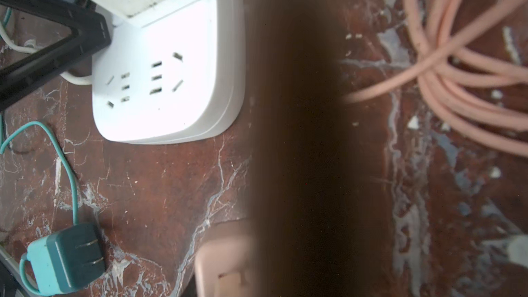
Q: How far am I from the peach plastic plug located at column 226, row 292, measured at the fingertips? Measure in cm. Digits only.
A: 3.3
